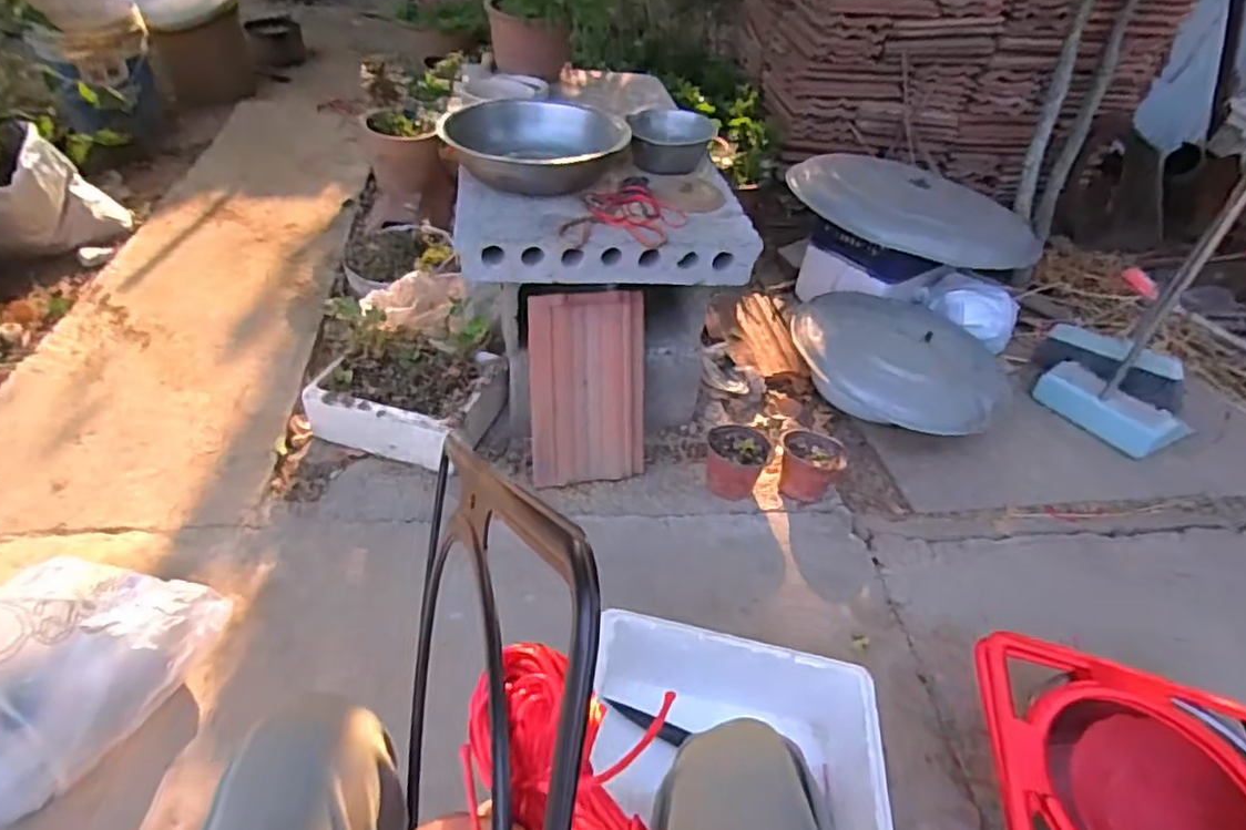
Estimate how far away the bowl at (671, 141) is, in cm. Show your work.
Edge pixels: (631, 134), (717, 134)
Physical size ≈ 16.3 cm
Apparent size = 717 - 631 = 86 px
Focal length ≈ 690 px
Depth = focal length × physical size / apparent size = 690 × 16.3 / 86 = 130.8 cm
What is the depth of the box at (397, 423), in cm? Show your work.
Edge pixels: (301, 408), (505, 400)
Physical size ≈ 38.5 cm
Apparent size = √((505 - 301)² + (408 - 400)²) = 204 px
Depth = focal length × physical size / apparent size = 690 × 38.5 / 204 = 130.2 cm
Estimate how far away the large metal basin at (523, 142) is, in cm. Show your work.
Edge pixels: (437, 134), (631, 134)
Physical size ≈ 34.4 cm
Apparent size = 631 - 437 = 194 px
Depth = focal length × physical size / apparent size = 690 × 34.4 / 194 = 122.4 cm
